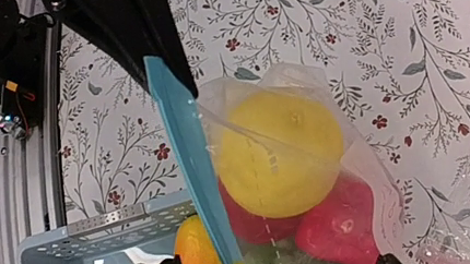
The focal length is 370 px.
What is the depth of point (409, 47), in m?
0.464
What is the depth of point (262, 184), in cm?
19.3
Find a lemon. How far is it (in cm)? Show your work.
Position in the image: (277, 170)
Edge pixels: (259, 215), (298, 96)
Span in the image = sqrt((298 - 259)^2 + (215 - 96)^2) = 125 px
True span ≈ 7.1 cm
Depth = focal length * true span / span in the image = 370 * 7.1 / 125 = 21.0 cm
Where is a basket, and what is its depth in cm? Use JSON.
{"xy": [70, 263], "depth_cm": 33.1}
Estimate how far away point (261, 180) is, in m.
0.193
